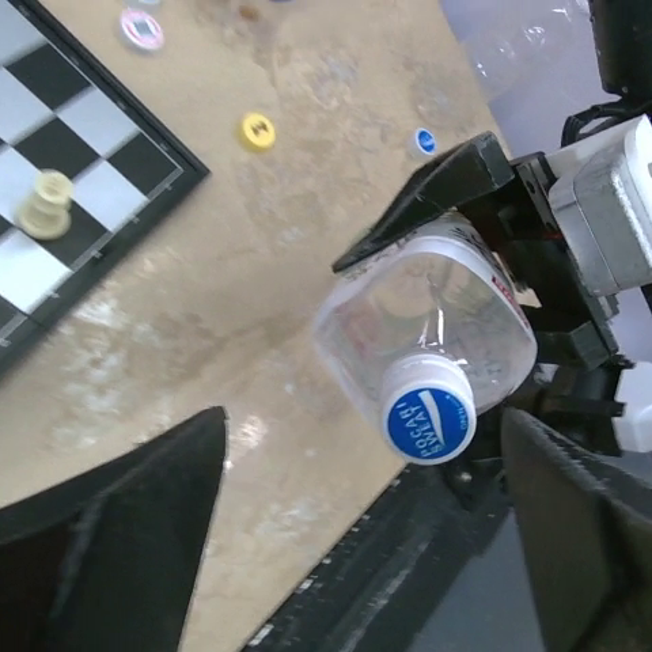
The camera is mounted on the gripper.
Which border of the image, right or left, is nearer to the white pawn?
left
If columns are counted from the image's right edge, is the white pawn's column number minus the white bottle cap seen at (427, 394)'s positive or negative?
positive
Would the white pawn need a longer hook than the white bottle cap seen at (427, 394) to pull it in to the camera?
yes
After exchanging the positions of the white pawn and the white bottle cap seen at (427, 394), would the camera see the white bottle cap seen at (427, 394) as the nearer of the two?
no
